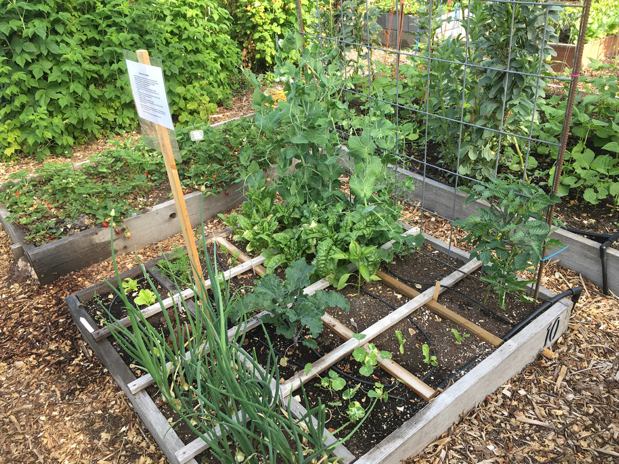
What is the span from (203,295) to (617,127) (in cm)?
264

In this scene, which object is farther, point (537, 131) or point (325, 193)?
point (537, 131)

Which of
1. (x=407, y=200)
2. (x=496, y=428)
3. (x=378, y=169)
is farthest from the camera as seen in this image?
(x=407, y=200)

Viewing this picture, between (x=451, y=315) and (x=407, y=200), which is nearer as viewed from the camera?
(x=451, y=315)

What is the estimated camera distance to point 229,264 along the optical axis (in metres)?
2.77

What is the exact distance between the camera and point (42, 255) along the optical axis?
279 cm

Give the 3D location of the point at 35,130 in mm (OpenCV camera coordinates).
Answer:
(-2321, -859, 3988)

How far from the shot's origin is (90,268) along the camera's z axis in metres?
2.99

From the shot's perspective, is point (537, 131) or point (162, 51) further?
point (162, 51)

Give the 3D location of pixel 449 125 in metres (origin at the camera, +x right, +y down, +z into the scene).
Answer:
(0.99, -0.76, 3.33)

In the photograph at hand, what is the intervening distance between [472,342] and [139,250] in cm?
217

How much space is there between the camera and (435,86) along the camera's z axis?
3347 millimetres

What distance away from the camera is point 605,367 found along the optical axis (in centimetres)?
217

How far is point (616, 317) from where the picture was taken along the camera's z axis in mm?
2403

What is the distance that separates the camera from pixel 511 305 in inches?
90.3

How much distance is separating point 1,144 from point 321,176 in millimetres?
3119

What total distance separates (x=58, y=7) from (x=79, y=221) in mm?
2253

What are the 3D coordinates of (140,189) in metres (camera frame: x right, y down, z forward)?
(-1.19, -0.30, 3.31)

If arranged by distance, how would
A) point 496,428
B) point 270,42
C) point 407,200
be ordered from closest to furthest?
point 496,428, point 407,200, point 270,42

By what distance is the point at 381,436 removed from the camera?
1790 mm

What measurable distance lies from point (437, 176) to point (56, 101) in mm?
3267

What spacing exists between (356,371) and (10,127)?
3659 mm

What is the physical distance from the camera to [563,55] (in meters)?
5.51
